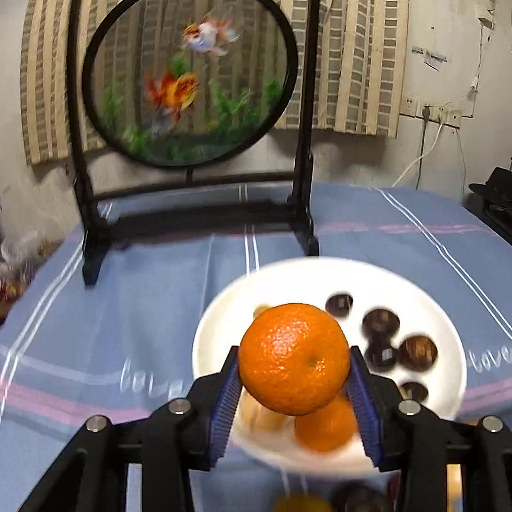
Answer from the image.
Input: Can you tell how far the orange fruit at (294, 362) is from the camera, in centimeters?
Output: 9.5cm or so.
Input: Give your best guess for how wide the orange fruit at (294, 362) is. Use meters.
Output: It measures about 0.041m.
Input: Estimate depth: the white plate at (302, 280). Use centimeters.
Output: Roughly 34.4cm.
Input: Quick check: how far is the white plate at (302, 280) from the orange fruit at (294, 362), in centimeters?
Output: The distance is about 25.1cm.
